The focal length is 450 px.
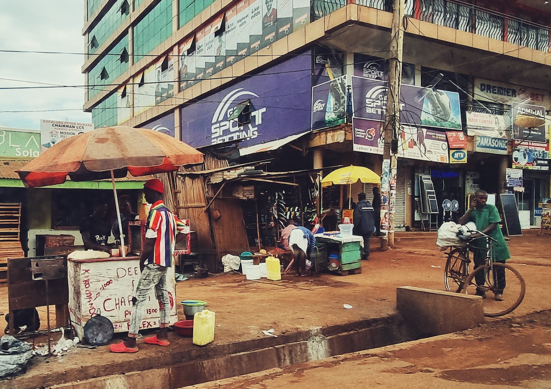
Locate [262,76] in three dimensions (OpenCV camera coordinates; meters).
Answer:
(-0.55, -4.95, 19.03)

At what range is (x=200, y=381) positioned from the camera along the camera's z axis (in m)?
5.06

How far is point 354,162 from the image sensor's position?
57.8 feet

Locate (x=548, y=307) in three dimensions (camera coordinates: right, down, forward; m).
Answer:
(4.27, 1.76, 7.10)

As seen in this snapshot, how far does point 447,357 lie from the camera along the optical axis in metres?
4.99

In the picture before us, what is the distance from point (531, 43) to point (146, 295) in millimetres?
21743

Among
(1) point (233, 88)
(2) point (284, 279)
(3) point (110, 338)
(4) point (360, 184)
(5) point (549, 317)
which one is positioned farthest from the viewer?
(1) point (233, 88)

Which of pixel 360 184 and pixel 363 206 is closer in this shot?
pixel 363 206

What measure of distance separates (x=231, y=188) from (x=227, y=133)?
32.7ft

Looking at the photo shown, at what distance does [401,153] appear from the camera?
1648cm

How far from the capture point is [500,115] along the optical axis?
19.3m

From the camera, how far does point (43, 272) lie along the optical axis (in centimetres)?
526

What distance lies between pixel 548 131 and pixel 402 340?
18.3 m

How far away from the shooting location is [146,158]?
5328 mm

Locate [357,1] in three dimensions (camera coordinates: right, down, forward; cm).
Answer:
(281, -660, 1550)

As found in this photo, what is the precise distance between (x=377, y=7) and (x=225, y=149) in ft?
26.0

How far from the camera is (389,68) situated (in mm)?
13523

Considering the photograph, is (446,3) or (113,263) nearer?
(113,263)

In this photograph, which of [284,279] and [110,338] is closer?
[110,338]

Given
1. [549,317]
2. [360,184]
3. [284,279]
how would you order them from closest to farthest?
[549,317] → [284,279] → [360,184]

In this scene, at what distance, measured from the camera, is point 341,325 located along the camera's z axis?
634 centimetres

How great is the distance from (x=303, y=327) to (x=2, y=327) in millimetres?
4173

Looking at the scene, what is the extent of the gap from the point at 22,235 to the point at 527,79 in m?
21.8
